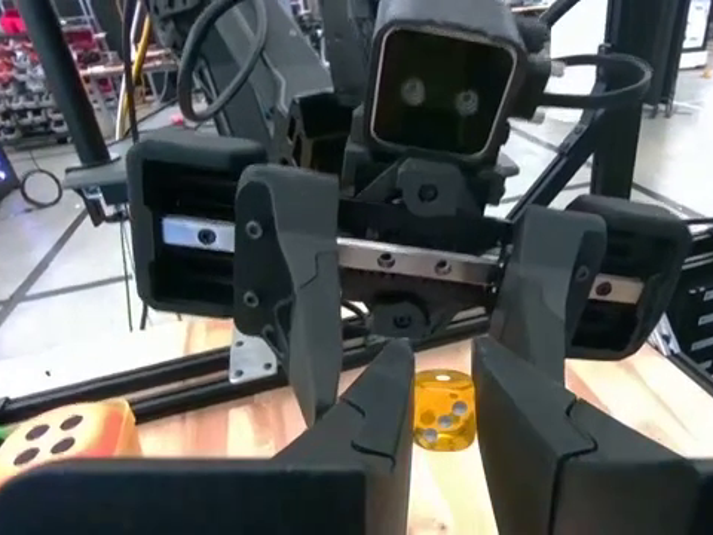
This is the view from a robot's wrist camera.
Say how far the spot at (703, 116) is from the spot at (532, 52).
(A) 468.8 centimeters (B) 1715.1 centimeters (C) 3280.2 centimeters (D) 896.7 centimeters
A
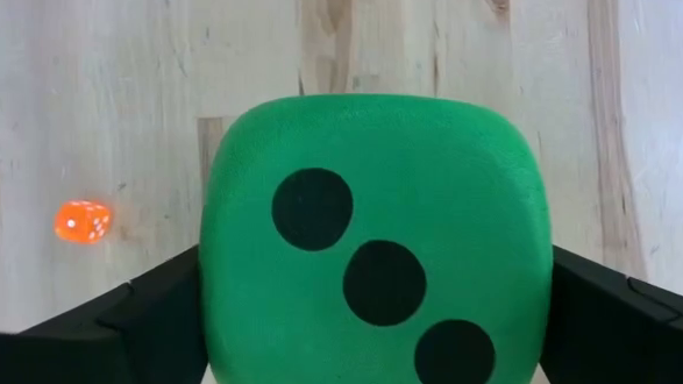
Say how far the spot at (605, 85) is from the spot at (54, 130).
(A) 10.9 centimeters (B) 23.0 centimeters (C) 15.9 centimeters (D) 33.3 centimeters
B
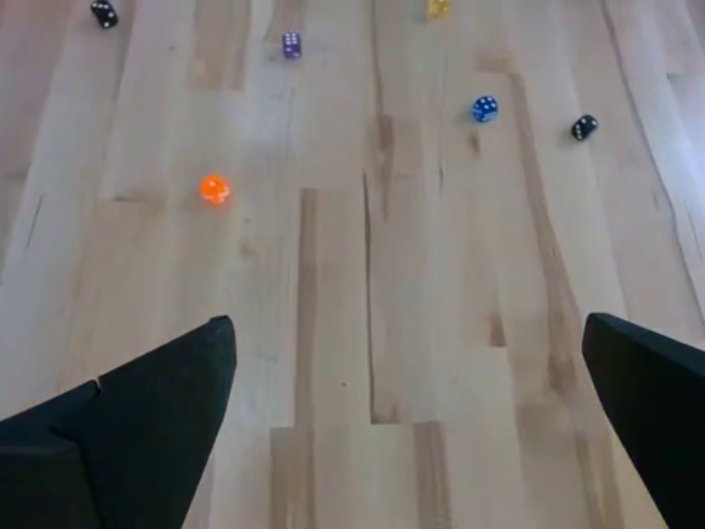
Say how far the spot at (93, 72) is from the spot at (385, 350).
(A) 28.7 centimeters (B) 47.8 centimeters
A
